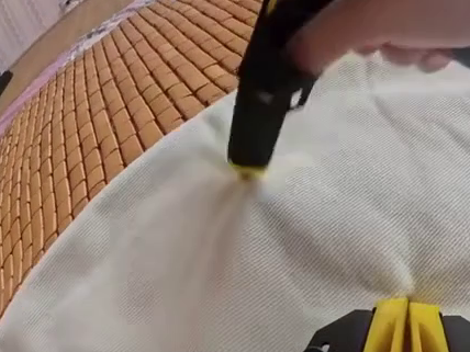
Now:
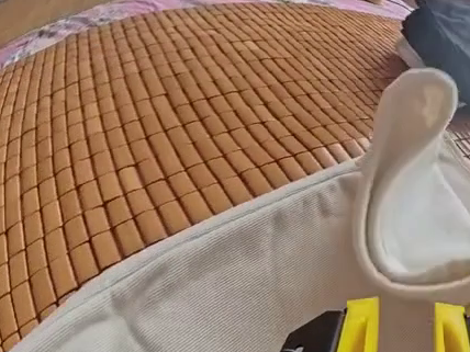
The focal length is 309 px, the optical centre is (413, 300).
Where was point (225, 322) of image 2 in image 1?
[323, 128]
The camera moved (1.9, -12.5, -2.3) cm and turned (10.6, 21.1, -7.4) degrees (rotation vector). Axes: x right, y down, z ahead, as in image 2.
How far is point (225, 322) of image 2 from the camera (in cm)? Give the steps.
In image 1: (323, 128)
Lens distortion: too large to triangulate
Estimated depth ≈ 21.9 cm
